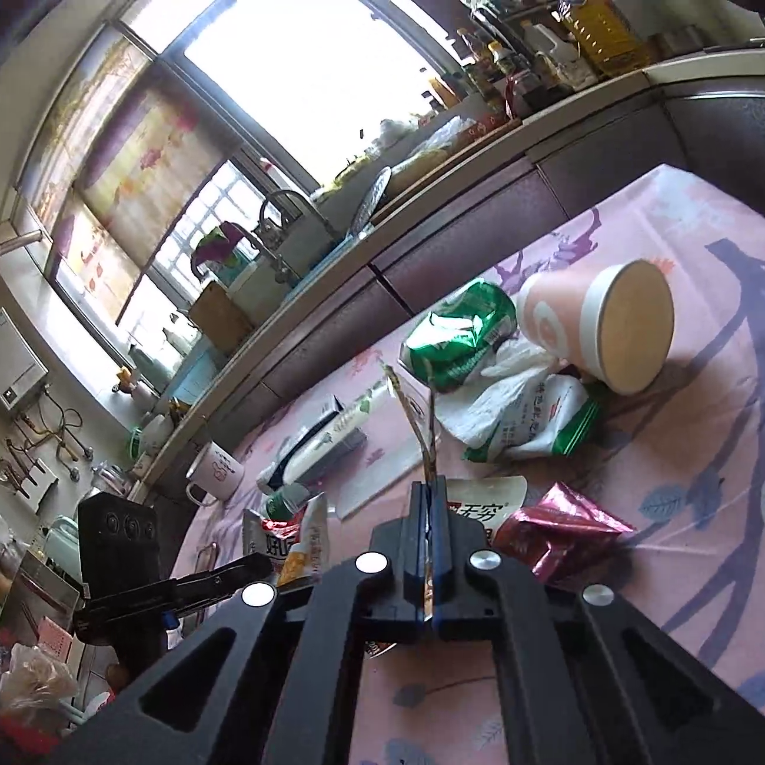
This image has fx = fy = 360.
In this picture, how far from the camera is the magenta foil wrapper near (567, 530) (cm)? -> 14.4
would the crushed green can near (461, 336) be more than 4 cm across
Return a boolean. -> true
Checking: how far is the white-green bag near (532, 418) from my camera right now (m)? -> 0.215
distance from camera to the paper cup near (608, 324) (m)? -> 0.154
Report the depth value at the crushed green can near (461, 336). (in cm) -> 28.8
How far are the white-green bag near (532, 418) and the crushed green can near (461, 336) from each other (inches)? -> 4.1
